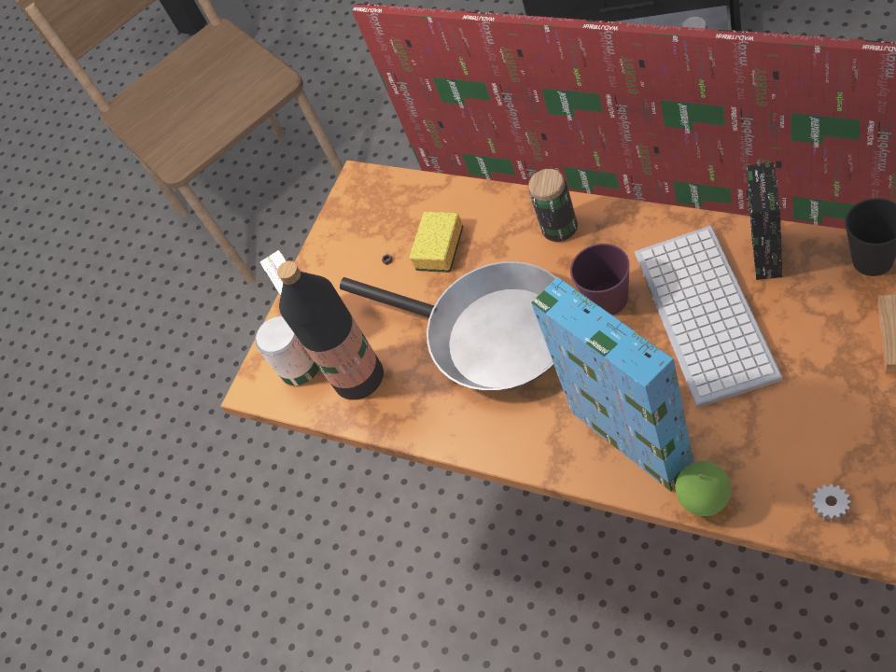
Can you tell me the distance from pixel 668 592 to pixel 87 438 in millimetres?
1589

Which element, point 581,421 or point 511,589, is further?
point 511,589

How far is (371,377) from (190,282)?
1544 millimetres

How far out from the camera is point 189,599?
266.3 centimetres

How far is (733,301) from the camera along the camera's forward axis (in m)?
1.71

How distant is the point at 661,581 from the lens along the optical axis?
7.832 ft

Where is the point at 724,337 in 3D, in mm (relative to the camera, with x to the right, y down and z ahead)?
(416, 2, 1686)

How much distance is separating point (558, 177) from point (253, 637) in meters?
1.37

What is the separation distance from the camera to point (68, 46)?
2.81 meters

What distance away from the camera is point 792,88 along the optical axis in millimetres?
1815

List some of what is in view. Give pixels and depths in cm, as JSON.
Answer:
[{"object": "jar", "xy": [553, 204], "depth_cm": 179.4}, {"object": "gear", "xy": [834, 497], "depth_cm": 151.6}]

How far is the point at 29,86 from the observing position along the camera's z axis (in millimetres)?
3882

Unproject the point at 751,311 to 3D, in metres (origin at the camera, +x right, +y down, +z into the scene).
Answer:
(0.462, -0.038, 1.703)

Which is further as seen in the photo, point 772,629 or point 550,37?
point 772,629

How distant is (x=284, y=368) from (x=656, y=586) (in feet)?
3.37

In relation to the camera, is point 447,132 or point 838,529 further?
point 447,132

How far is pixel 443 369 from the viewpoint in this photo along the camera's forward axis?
69.38 inches

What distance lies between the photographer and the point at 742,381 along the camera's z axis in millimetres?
1640
